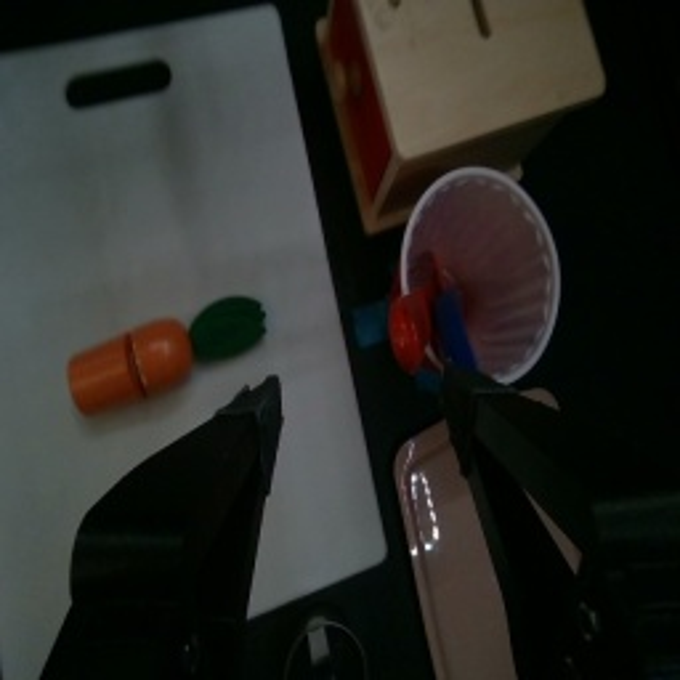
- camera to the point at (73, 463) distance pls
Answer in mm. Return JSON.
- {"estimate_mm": 296}
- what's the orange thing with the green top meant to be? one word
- carrot
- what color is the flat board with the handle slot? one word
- white
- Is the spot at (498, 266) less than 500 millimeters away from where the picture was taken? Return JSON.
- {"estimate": true}
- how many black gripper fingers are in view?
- two fingers
